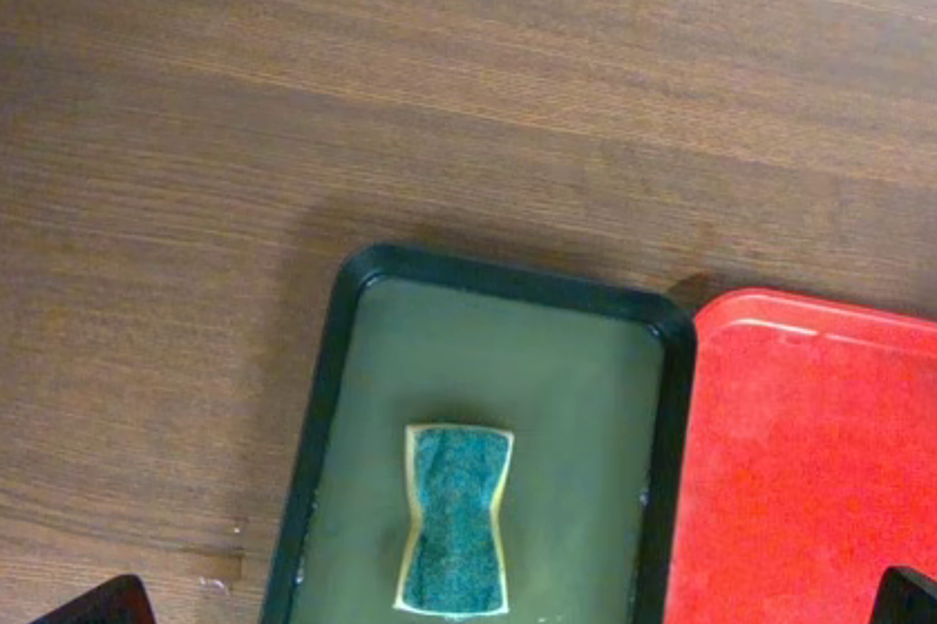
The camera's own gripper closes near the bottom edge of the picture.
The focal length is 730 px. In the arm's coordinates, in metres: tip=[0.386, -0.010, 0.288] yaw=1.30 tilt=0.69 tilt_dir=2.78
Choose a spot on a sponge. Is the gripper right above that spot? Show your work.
Sponge: pixel (459, 455)
Where the gripper would land: (472, 546)
Gap right in the picture ≈ -0.007 m
Gap up in the picture ≈ 0.044 m
Picture right, in the arm's axes = (cos(yaw), sin(yaw)) = (cos(1.30), sin(1.30)) = (0.267, 0.964)
Picture up, in the arm's axes = (-sin(yaw), cos(yaw)) = (-0.964, 0.267)
Move = gap right × picture right + gap up × picture up = -0.007 × (0.267, 0.964) + 0.044 × (-0.964, 0.267) = (-0.044, 0.005) m
New position = tip + move = (0.386, -0.010) + (-0.044, 0.005) = (0.342, -0.005) m
Length of the move = √((-0.044)² + 0.005²) = 0.044 m
Lined up (within 0.02 m)? 0.044 ≥ 0.02, so no
